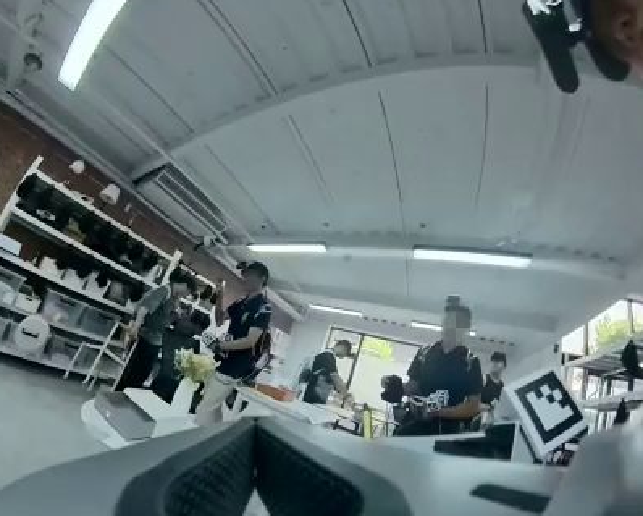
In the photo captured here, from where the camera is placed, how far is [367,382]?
547.1 cm

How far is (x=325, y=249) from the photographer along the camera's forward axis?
3010 millimetres

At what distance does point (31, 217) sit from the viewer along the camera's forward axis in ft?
3.993

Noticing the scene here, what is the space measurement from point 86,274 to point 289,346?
16.503ft

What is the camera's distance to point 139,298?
2.291 m

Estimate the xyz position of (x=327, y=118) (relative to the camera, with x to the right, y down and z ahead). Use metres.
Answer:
(0.088, -1.112, 1.908)

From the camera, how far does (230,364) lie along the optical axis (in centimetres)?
159.7

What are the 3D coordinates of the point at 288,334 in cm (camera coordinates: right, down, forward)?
(-78.6, 191.7, 592.5)

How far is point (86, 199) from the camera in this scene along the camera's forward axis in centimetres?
179.1

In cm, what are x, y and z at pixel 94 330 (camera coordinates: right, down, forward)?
(-237.3, 72.2, 176.1)

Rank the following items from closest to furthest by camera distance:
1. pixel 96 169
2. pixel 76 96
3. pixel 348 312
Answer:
pixel 76 96 < pixel 96 169 < pixel 348 312

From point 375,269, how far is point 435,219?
1440 mm

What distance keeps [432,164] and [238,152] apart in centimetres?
181.0

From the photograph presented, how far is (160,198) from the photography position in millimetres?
2782

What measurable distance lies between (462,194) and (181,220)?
11.551 feet

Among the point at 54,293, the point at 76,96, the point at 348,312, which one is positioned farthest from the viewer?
the point at 348,312

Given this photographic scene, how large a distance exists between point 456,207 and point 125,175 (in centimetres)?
394.6

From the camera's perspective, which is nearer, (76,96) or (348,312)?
(76,96)

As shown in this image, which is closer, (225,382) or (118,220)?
(225,382)

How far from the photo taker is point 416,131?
72.65 inches

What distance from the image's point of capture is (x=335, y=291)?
5026 mm

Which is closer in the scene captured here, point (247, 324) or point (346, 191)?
point (247, 324)

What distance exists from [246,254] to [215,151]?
2393 millimetres
